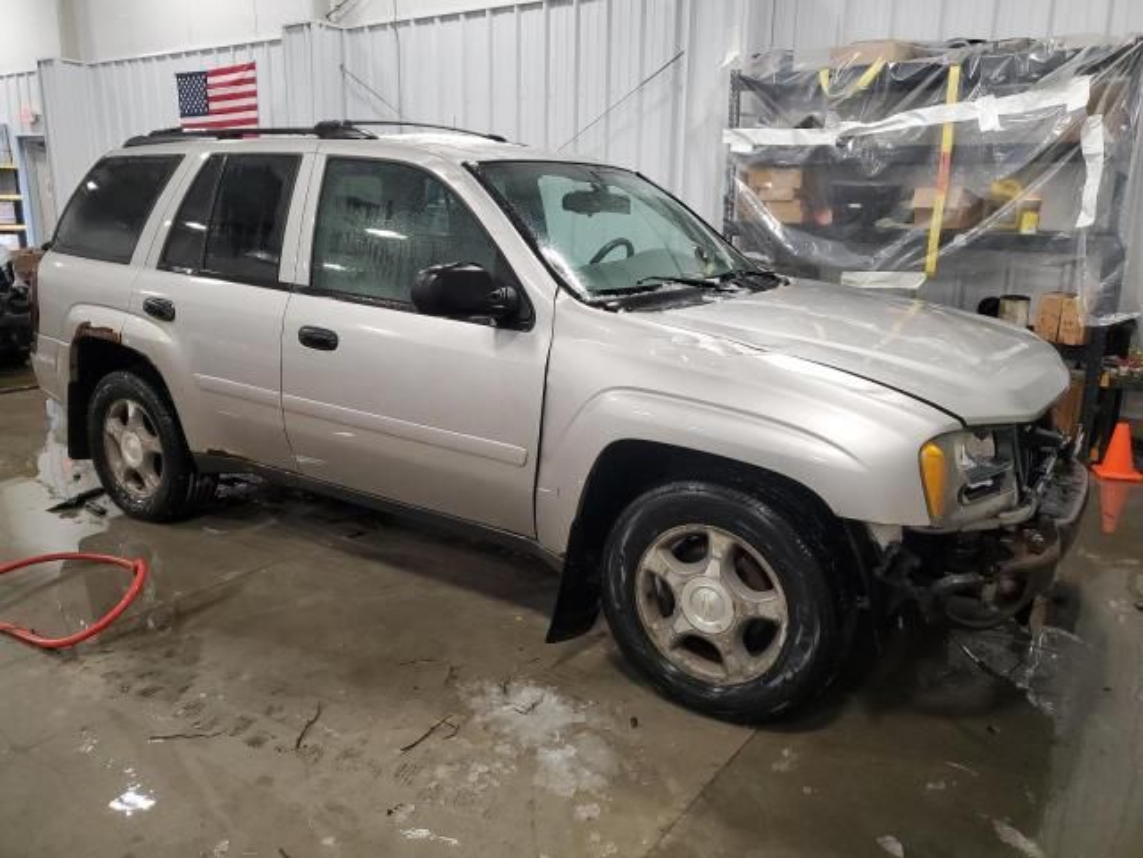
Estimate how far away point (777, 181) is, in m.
5.96
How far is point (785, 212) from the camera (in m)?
5.95
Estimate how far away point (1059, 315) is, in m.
5.29
